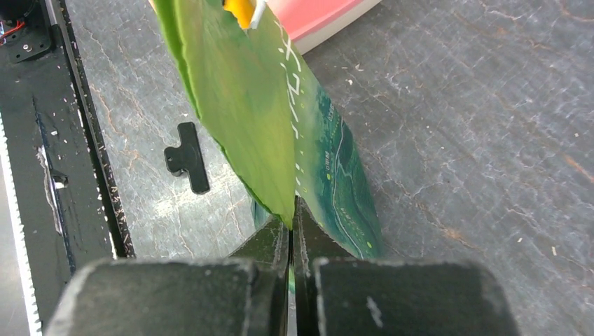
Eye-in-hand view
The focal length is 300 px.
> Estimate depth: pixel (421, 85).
402 mm
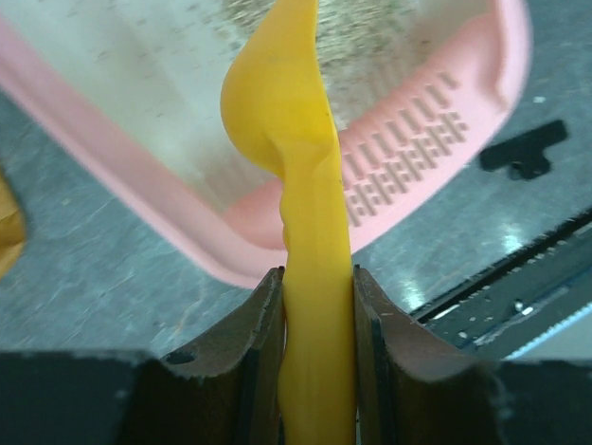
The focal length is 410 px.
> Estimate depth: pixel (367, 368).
92 mm
